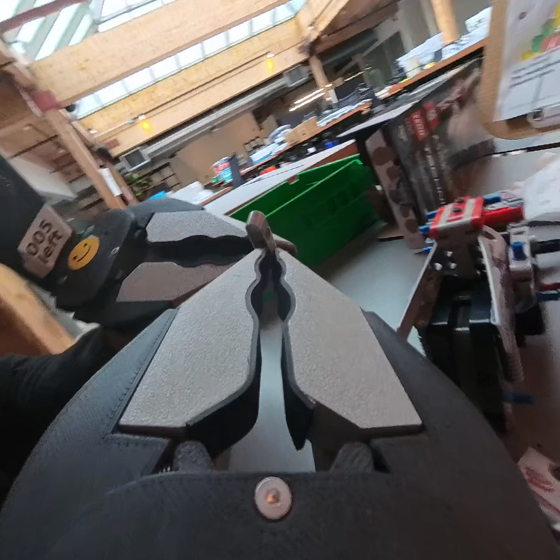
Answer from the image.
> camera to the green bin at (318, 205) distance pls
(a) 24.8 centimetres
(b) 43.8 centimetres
b
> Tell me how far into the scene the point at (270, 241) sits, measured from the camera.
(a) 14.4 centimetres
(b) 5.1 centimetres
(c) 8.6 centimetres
a
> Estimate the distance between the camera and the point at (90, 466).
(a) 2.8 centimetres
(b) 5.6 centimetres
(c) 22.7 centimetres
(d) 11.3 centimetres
b
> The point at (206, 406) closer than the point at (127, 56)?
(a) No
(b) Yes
b
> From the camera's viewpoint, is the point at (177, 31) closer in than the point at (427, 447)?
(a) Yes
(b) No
b
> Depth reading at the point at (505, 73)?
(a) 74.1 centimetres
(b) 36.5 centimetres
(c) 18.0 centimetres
b
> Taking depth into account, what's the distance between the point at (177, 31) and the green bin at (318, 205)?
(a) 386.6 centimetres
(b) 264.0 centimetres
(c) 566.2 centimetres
c
